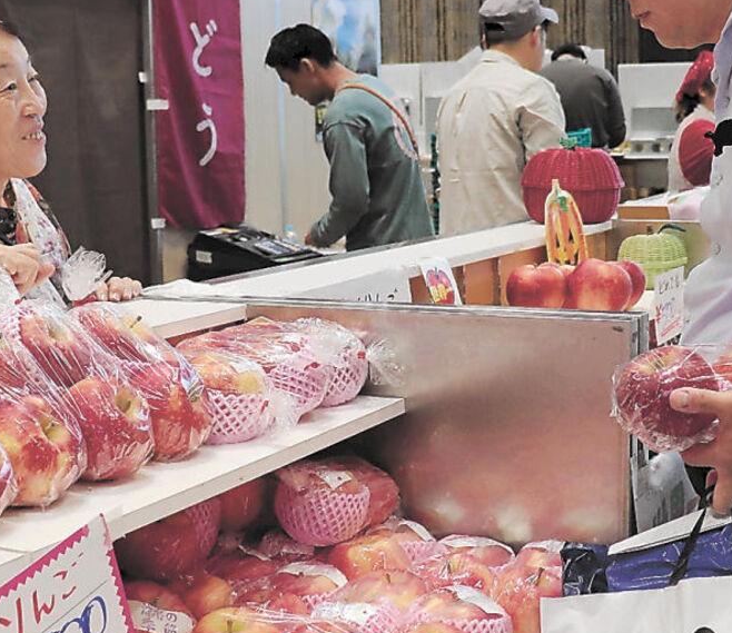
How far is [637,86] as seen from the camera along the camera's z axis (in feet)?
31.3

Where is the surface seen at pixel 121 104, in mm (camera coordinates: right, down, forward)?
(-1085, -946, 5932)

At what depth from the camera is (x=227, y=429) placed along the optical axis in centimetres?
178

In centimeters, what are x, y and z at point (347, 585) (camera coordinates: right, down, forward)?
(-3, 37, 188)

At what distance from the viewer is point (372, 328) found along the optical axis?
6.99 feet

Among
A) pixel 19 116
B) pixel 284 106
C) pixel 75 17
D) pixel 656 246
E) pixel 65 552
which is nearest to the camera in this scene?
pixel 65 552

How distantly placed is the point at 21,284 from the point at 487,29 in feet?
10.6

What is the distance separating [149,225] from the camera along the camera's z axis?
6.19 m

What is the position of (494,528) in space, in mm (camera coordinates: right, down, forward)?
(196, 327, 2109)

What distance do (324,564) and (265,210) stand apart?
5.26 metres

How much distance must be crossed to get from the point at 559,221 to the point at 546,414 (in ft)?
4.17

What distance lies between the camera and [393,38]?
11.8m

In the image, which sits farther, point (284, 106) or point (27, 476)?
point (284, 106)

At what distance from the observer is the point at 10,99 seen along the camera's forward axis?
2.36 metres

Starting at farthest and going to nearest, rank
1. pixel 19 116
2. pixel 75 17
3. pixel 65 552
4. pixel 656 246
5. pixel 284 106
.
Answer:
pixel 284 106
pixel 75 17
pixel 656 246
pixel 19 116
pixel 65 552

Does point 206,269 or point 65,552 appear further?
point 206,269

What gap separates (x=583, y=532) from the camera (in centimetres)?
203

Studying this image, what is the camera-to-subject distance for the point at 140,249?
6.20 meters

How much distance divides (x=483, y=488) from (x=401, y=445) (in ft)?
0.49

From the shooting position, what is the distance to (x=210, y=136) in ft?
21.3

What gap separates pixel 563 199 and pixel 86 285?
160cm

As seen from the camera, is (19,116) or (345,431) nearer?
(345,431)

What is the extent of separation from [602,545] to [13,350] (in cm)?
82
